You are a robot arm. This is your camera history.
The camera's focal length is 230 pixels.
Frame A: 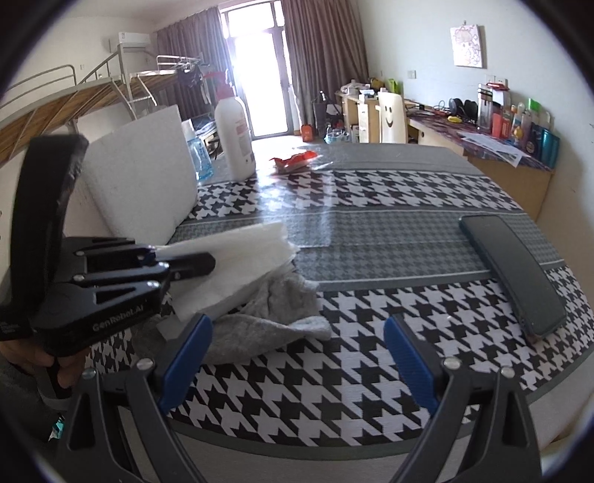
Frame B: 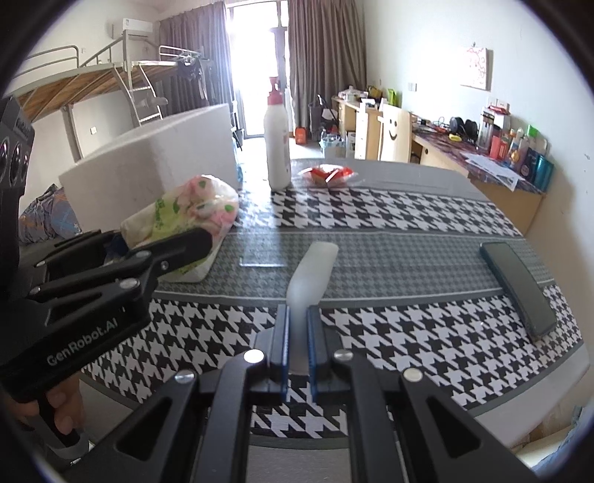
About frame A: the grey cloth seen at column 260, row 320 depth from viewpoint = 13.7 cm
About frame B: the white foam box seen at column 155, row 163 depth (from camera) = 13.7 cm
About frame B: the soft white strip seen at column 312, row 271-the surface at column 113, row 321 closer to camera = The surface at column 113, row 321
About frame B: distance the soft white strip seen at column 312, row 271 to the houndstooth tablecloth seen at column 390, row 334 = 9.9 cm
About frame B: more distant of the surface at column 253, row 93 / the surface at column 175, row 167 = The surface at column 253, row 93
